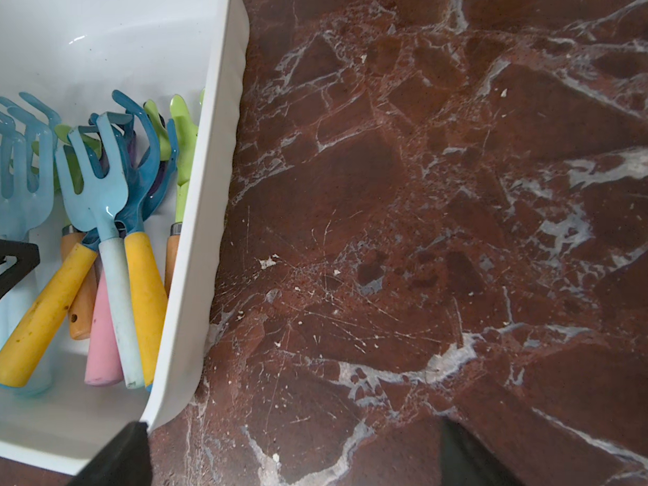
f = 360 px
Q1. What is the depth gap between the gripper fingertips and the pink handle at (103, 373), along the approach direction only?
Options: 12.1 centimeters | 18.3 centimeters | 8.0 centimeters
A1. 12.1 centimeters

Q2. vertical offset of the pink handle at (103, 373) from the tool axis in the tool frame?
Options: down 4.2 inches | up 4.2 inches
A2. down 4.2 inches

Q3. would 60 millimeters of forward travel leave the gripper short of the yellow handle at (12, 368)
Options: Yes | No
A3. Yes

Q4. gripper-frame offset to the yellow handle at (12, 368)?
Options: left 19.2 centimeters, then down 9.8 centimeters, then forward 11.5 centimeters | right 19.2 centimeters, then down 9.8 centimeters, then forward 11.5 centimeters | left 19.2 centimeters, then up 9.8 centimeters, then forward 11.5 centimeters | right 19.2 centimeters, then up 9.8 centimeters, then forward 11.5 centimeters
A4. left 19.2 centimeters, then down 9.8 centimeters, then forward 11.5 centimeters

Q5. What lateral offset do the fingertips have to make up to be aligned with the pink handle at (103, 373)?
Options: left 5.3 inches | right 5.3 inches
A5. left 5.3 inches

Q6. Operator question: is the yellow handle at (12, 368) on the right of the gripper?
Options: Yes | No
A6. No

